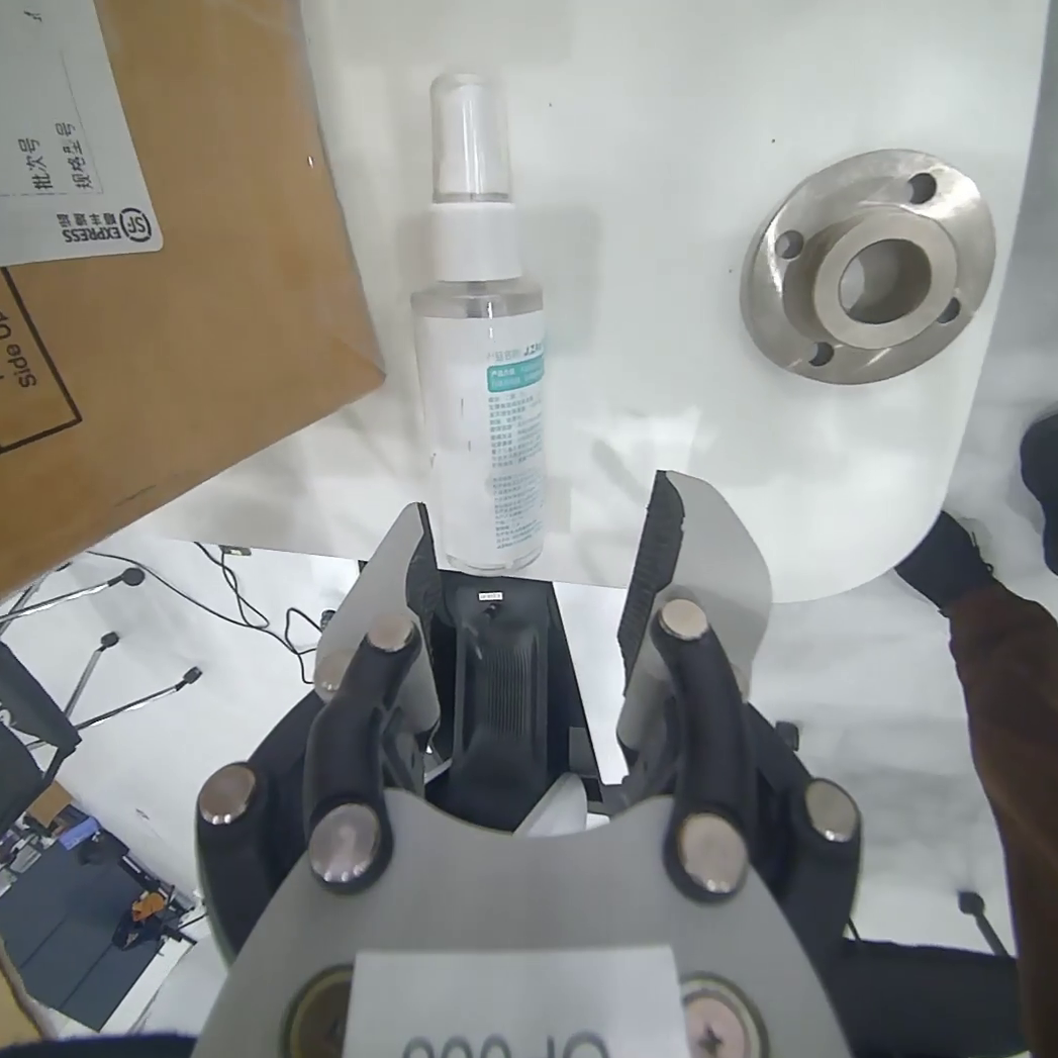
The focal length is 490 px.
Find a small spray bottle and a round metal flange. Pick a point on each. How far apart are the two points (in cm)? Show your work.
Small spray bottle: pixel (479, 323), depth ≈ 13.0 cm
Round metal flange: pixel (869, 268), depth ≈ 11.4 cm
Difference across the image ≈ 9.8 cm
Depth difference = 13.0 - 11.4 = 1.6 cm
Straight-line distance = sqrt(difference across the image^2 + depth difference^2) = sqrt(9.8^2 + 1.6^2) = 9.9 cm
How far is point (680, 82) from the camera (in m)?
0.12
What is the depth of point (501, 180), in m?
0.12
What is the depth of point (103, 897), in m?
3.61
